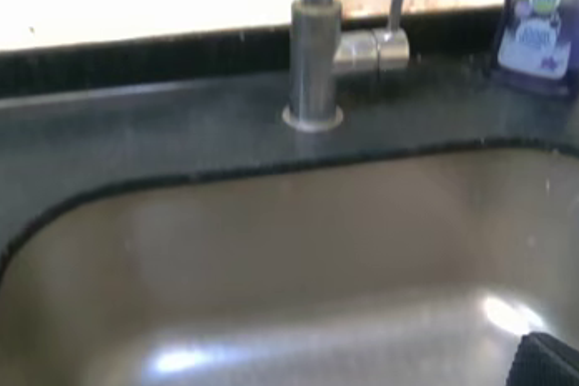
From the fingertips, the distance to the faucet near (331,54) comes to 13 in.
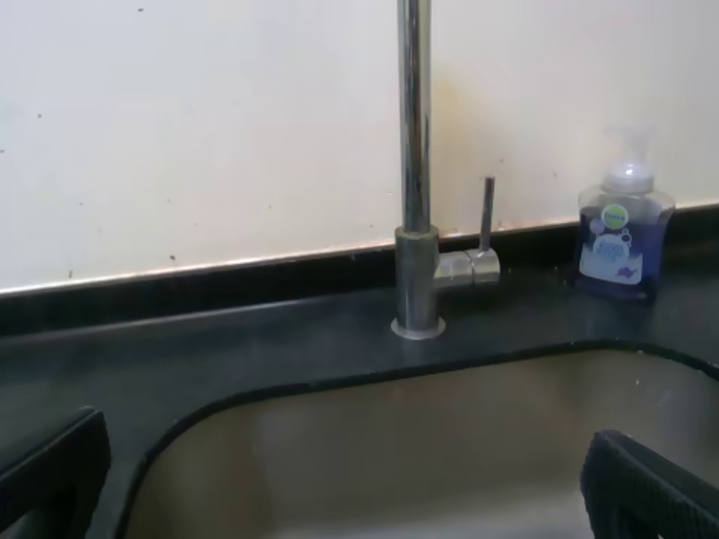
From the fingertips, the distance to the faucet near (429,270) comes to 13 in.
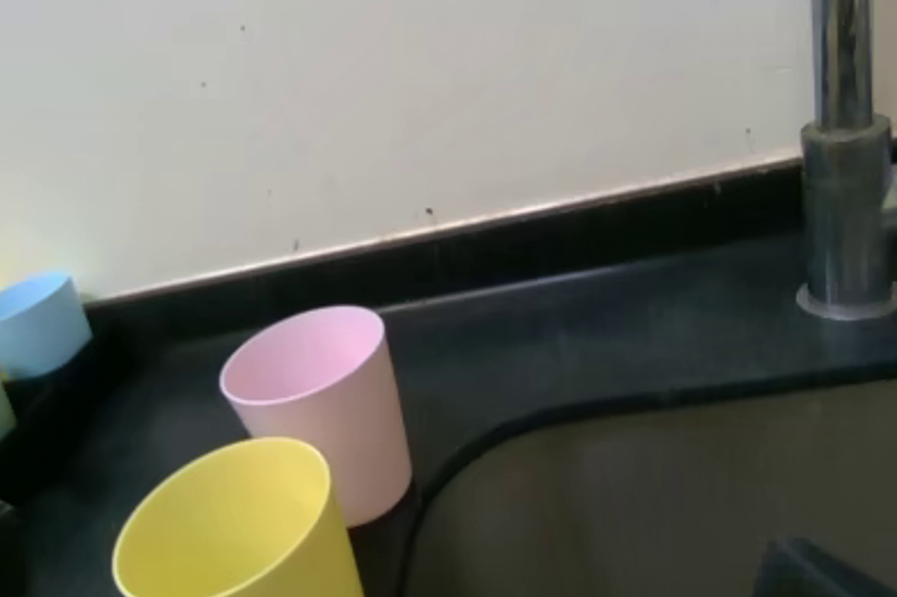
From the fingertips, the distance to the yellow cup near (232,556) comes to 8 in.
